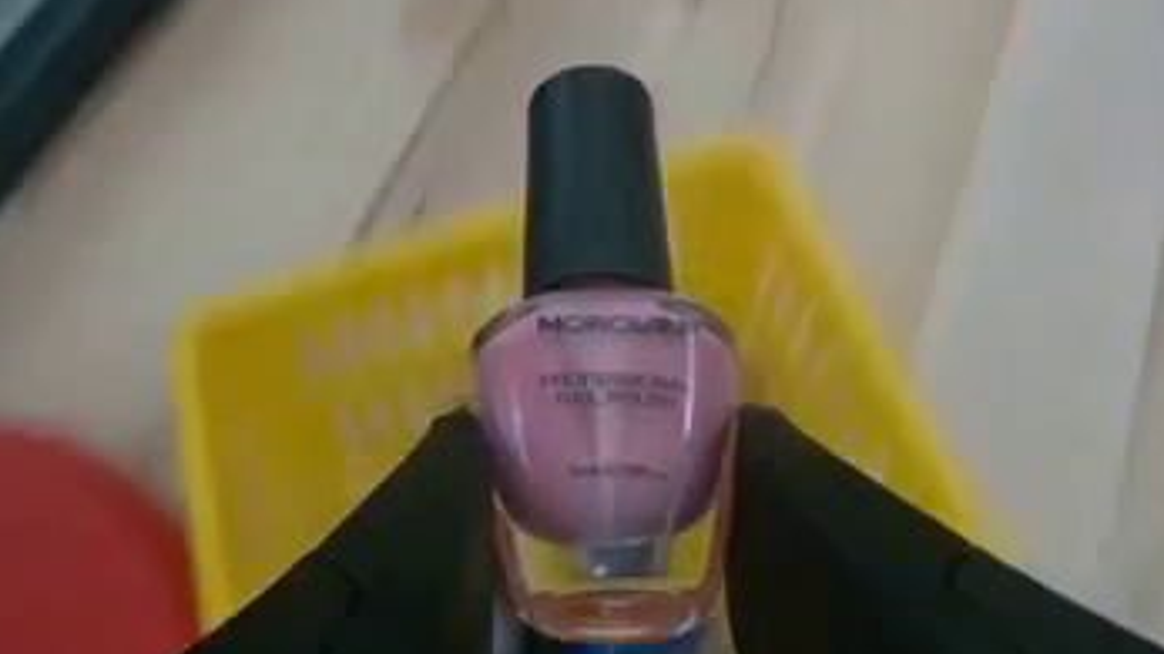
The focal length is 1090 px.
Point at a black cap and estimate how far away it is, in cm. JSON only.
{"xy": [598, 169], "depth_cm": 12.0}
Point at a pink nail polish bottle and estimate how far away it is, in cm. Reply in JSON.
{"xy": [605, 407], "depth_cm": 9.7}
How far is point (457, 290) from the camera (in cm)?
20.2
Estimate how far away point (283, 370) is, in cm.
20.3
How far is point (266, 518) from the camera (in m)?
0.19
